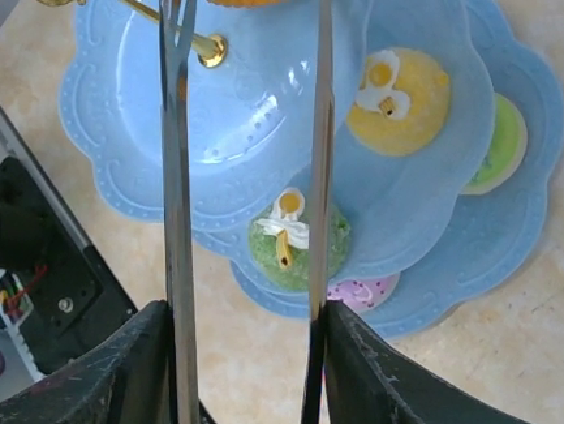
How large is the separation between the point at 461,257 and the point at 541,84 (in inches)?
4.69

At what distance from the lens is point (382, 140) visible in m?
0.29

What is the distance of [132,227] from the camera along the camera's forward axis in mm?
506

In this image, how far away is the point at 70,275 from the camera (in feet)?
1.69

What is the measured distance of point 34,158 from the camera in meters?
0.58

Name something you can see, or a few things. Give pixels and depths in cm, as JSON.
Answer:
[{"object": "blue tiered stand", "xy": [258, 101], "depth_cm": 22.5}]

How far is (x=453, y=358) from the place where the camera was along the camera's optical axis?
371mm

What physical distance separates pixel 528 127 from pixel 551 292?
10.5cm

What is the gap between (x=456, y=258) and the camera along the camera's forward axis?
1.224 feet

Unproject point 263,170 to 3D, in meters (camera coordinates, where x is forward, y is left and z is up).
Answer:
(0.215, 0.007, 0.016)

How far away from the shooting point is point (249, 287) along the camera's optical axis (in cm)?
41.9

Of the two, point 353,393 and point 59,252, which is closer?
point 353,393

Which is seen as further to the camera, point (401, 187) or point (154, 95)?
point (401, 187)

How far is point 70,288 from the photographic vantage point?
0.51 meters

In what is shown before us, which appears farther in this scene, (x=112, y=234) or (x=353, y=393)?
(x=112, y=234)

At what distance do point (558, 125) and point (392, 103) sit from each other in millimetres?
142

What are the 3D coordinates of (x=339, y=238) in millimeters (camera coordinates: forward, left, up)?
(293, -29, -14)

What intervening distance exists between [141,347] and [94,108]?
17.9cm
